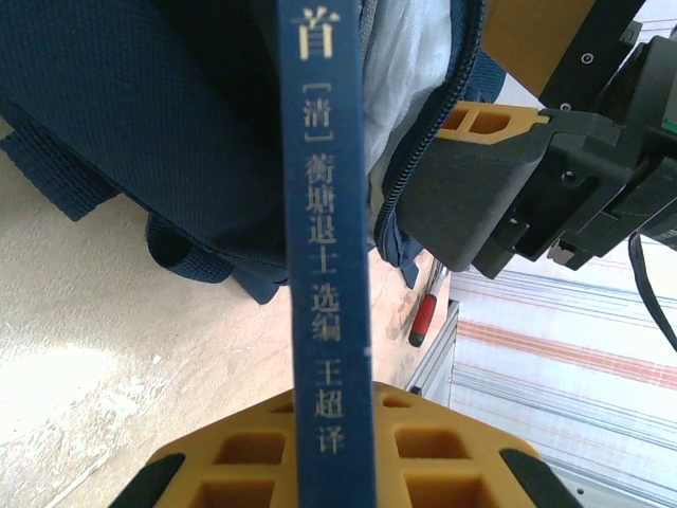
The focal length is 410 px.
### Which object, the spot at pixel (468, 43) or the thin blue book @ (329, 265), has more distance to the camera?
spot at pixel (468, 43)

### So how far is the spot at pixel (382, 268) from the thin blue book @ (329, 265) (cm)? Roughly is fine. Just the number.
31

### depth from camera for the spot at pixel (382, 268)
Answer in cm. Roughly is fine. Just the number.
36

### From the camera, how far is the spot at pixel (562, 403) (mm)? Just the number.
670

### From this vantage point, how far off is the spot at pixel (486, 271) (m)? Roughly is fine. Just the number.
0.15

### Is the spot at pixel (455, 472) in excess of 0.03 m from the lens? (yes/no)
yes

